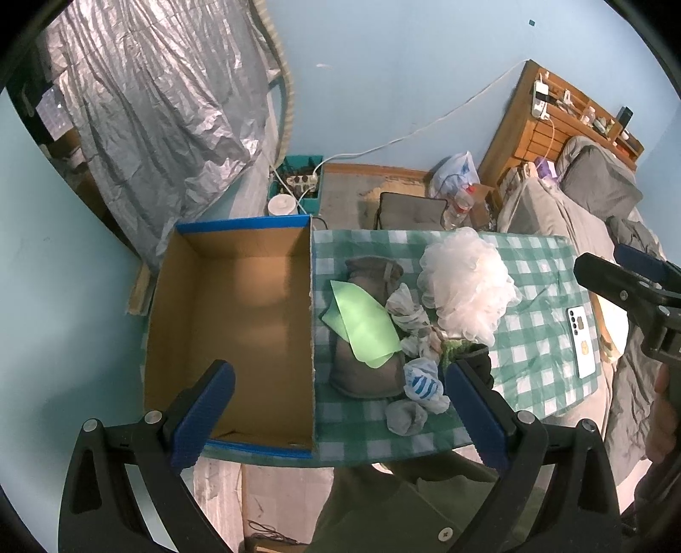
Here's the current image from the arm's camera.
For the spot at pixel (x=422, y=342) and the spot at pixel (x=501, y=197), whose distance to the camera is larger?
the spot at pixel (x=501, y=197)
camera to the spot at pixel (x=124, y=266) distance pls
Use centimetres.
34.6 centimetres
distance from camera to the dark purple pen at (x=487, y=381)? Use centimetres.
I can't answer that: there isn't a dark purple pen in the photo.
Any box in view?
yep
